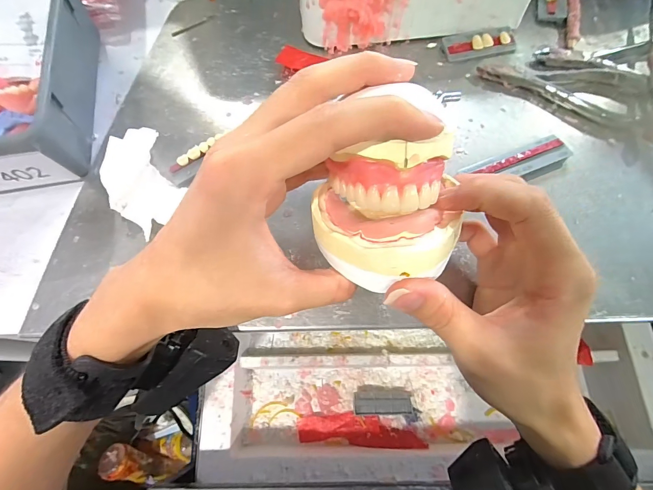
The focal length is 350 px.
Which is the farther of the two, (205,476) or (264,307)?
(205,476)

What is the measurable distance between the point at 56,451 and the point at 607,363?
1.554 ft

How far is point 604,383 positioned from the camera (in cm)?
37.0

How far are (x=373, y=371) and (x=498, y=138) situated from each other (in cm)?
25.7

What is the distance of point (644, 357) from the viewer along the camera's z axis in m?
0.342

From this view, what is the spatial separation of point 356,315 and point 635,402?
0.325 m

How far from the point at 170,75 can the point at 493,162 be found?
273 mm

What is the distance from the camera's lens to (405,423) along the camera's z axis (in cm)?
35.5

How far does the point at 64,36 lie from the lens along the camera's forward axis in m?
0.249

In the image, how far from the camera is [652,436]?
322 mm

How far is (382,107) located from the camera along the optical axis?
0.117m

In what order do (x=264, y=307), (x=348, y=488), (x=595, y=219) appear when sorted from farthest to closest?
(x=348, y=488)
(x=595, y=219)
(x=264, y=307)

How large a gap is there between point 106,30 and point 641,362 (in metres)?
0.602

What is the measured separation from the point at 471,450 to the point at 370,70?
0.691ft

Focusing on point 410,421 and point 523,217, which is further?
point 410,421

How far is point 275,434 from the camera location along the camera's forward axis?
356 millimetres

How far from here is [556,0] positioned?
0.307 meters

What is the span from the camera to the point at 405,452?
32.2 centimetres

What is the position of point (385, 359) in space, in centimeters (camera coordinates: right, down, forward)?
(6.0, 11.6, 35.2)

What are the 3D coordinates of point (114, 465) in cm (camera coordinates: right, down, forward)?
(-45.3, 47.1, 74.0)

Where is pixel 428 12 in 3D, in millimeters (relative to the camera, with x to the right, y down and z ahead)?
(83, -190, 284)

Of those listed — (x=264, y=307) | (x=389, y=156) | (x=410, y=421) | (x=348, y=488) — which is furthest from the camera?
(x=410, y=421)

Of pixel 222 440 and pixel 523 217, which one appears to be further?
pixel 222 440
